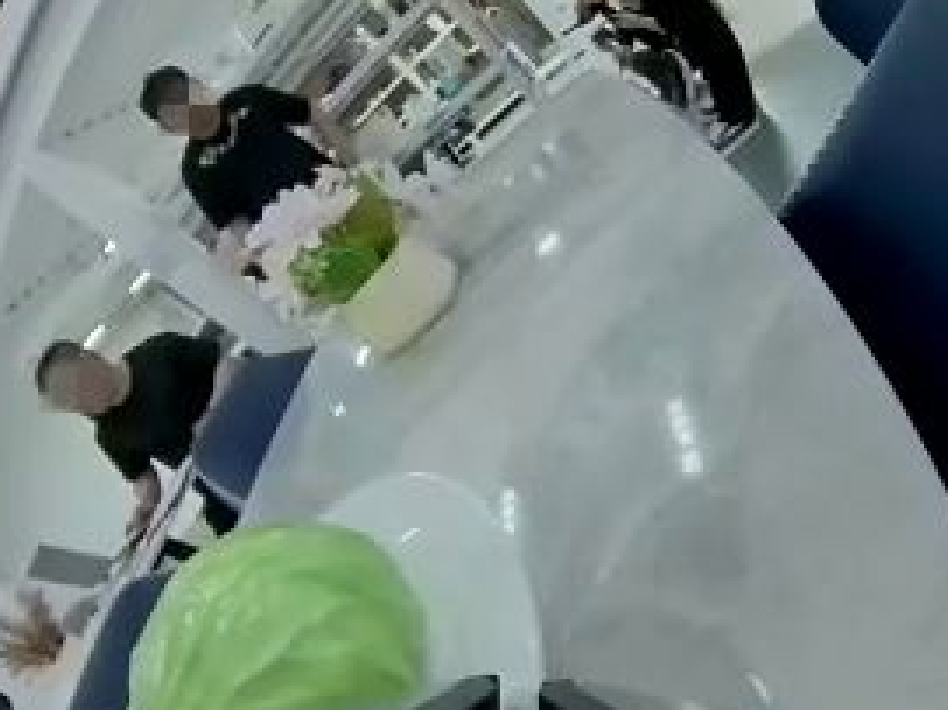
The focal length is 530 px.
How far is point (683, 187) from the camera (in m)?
0.333
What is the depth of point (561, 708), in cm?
9.1
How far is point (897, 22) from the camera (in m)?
0.170
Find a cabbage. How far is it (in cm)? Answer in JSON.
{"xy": [285, 624], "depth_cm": 11.2}
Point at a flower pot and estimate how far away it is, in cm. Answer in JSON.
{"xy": [411, 288], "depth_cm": 50.8}
